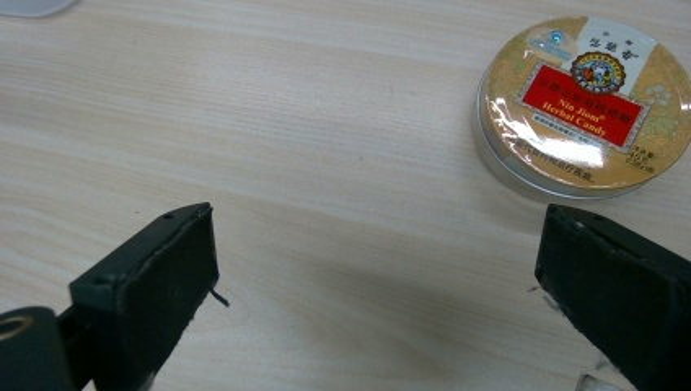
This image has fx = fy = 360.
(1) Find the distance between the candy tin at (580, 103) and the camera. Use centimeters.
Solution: Approximately 12.5 centimeters
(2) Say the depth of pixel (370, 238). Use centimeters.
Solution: Approximately 14.5 centimeters
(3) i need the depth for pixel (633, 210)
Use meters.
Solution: Approximately 0.136 meters
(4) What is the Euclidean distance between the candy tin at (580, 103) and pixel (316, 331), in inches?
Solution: Approximately 5.1 inches
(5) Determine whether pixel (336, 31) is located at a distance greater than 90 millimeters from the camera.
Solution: Yes
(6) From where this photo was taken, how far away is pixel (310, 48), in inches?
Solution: Approximately 6.8 inches
